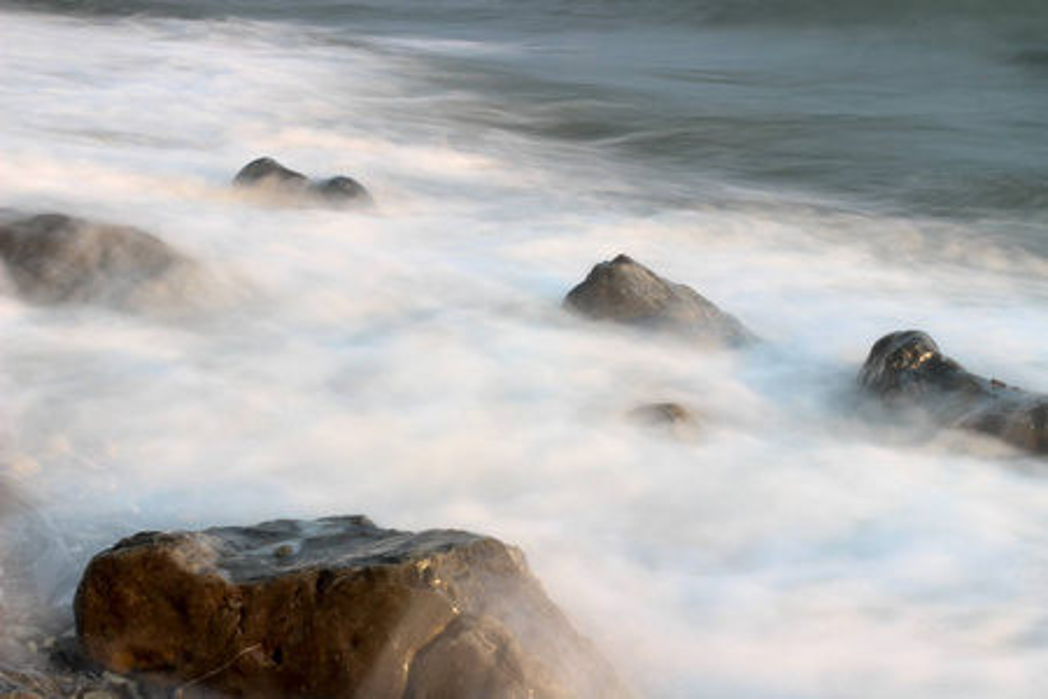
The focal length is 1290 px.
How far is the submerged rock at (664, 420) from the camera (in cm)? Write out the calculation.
Edges: (631, 410), (697, 437)
Actual size ≈ 21.8 cm
Size in pixels = √((697 - 631)² + (437 - 410)²) = 71 px
Distance = focal length · actual size / size in pixels = 1290 · 21.8 / 71 = 396.1 cm
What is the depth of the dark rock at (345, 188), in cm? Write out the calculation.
Edges: (311, 188), (367, 191)
Actual size ≈ 28.6 cm
Size in pixels = √((367 - 311)² + (191 - 188)²) = 56 px
Distance = focal length · actual size / size in pixels = 1290 · 28.6 / 56 = 658.8 cm
